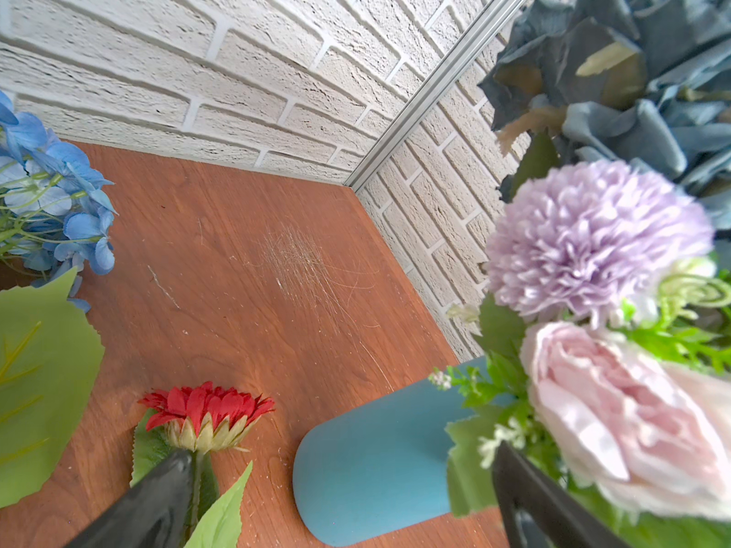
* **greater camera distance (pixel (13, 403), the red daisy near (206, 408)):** the red daisy near (206, 408)
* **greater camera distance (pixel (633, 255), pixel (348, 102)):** pixel (348, 102)
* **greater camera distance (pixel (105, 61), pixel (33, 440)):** pixel (105, 61)
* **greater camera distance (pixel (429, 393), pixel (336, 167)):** pixel (336, 167)
